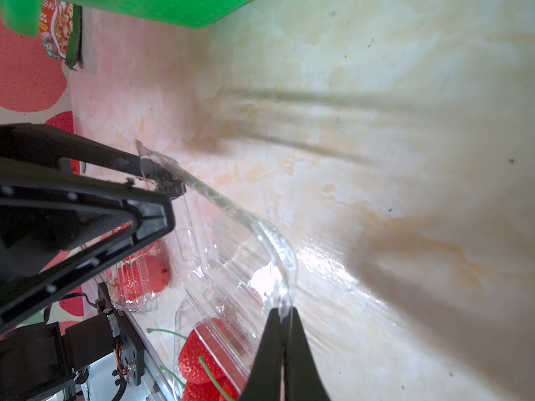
Along the gripper's forward direction, how far do the fingertips have left to the strawberry at (191,369)? In cm, please. Digits only.
=> 2.9
Compute the x-y correction (end-effector frame, no approach) needed to point the gripper at the strawberry at (191,369). In cm, please. Digits only. Use signs: + is right and down.
=> -6.4, 8.8
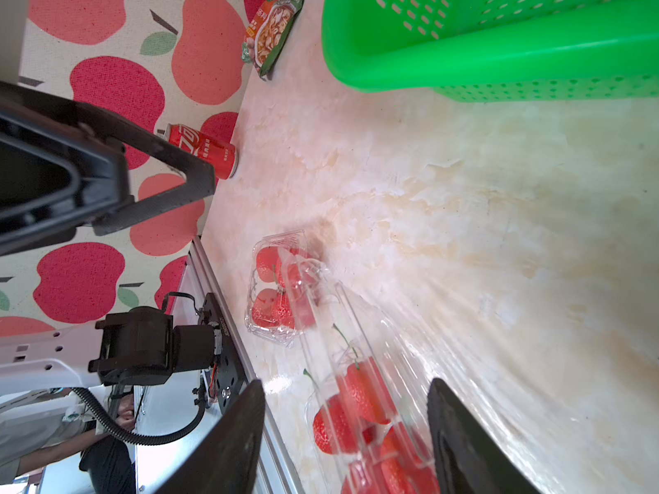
Along the gripper's forward direction, how far do the fingertips have left to the container at (485,50)? In cm, please. Digits only.
=> 5.3
Compute the x-y correction (end-effector frame, no approach) needed to point the gripper at the container at (485,50). In cm, please. Digits only. Use signs: + is right and down.
=> 5.0, -10.1
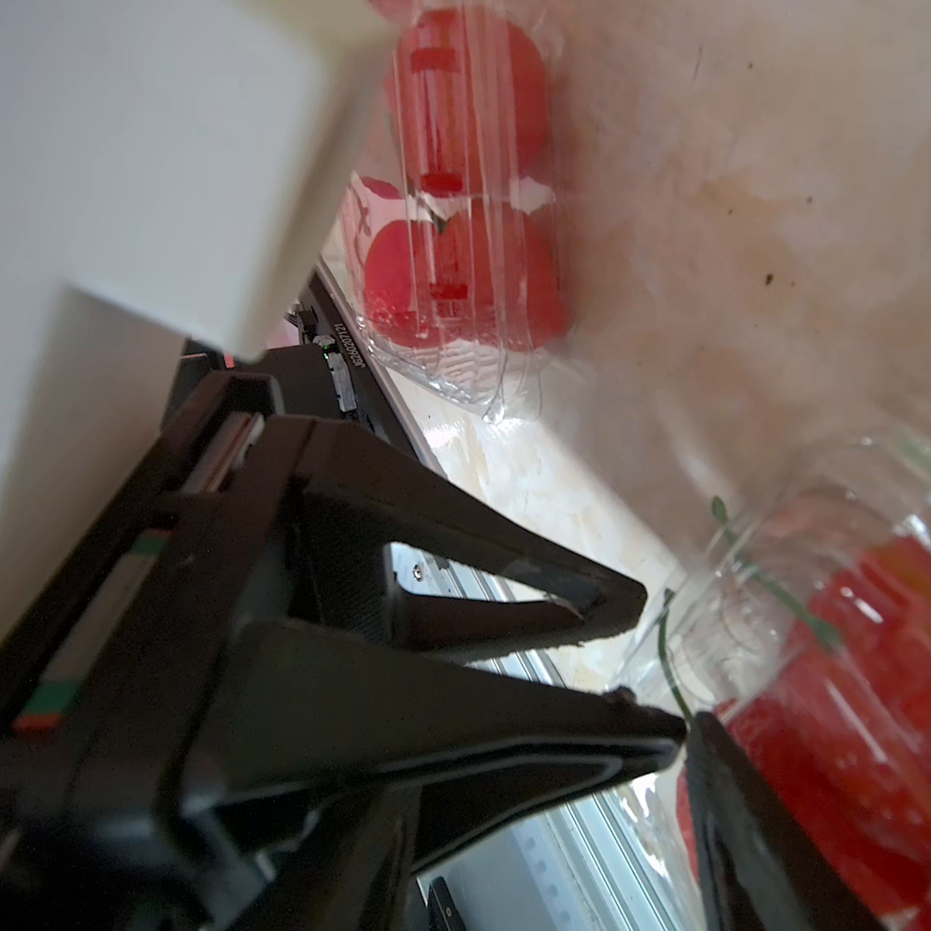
Along the gripper's forward direction, how far do the fingertips have left to the container at (449,224)? In cm, please. Digits only.
=> 7.9
Compute the x-y correction (end-effector frame, no approach) needed to point the gripper at the container at (449,224). In cm, please. Digits only. Positive means right and down.
=> -2.5, -7.8
